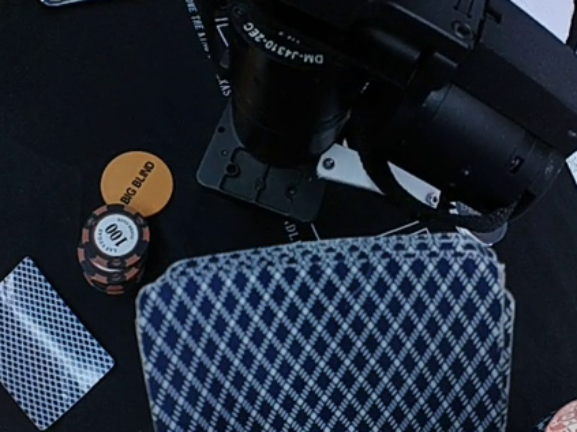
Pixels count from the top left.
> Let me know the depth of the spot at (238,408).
6.0 cm.
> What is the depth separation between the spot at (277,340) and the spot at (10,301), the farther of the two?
17.9 cm.
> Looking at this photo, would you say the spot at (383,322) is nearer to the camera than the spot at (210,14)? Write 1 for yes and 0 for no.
1
